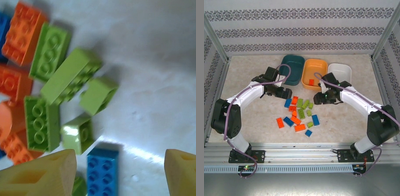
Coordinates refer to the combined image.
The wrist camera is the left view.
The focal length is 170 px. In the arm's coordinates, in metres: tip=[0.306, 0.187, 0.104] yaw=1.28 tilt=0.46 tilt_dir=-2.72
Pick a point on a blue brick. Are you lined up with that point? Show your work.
Blue brick: pixel (103, 169)
Spot straight below the gripper: (146, 116)
Gap right in the image ≈ -0.042 m
Gap up in the image ≈ -0.055 m
Image right, in the arm's axes = (cos(yaw), sin(yaw)) = (cos(1.28), sin(1.28)) = (0.287, 0.958)
Image up, in the arm's axes = (-sin(yaw), cos(yaw)) = (-0.958, 0.287)
Move = gap right × image right + gap up × image up = -0.042 × (0.287, 0.958) + (-0.055) × (-0.958, 0.287) = (0.041, -0.056) m
Target = tip + move = (0.306, 0.187) + (0.041, -0.056) = (0.347, 0.131) m
Distance to move = √(0.041² + (-0.056)²) = 0.069 m
Lined up (within 0.02 m)? 0.069 ≥ 0.02, so no
